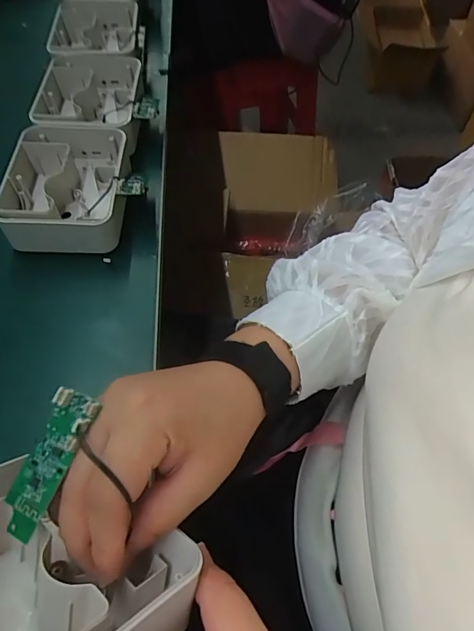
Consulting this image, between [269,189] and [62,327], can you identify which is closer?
[62,327]

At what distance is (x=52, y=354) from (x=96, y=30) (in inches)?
17.46

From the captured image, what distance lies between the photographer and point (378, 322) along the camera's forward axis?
0.319 metres

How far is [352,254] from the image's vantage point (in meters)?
0.319

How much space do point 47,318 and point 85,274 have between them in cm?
4.9

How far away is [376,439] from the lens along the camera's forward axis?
0.829 ft

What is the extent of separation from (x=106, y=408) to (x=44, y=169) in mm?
310

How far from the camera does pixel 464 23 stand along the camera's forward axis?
155.4 centimetres

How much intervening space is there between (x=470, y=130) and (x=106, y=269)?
5.068 ft

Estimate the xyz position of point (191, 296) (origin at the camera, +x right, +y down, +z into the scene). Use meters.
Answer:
(-0.083, -0.034, 0.777)

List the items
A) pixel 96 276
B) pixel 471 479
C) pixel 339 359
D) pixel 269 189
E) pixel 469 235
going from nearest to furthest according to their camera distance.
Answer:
pixel 471 479
pixel 469 235
pixel 339 359
pixel 96 276
pixel 269 189

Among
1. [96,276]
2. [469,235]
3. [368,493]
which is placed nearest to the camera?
[469,235]

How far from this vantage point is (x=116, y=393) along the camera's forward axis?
21.5 centimetres

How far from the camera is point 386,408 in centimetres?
24.2

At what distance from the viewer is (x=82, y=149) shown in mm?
431

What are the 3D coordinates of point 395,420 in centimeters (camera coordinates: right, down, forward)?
(8.7, 5.7, 23.1)

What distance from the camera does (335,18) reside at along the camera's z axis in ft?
3.070

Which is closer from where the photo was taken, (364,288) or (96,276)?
(364,288)

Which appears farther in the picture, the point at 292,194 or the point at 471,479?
the point at 292,194

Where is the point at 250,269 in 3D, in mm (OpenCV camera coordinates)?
(23, -81, 737)

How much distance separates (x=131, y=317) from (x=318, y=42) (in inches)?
36.97

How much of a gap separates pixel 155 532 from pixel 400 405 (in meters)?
0.142

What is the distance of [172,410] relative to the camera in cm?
20.4
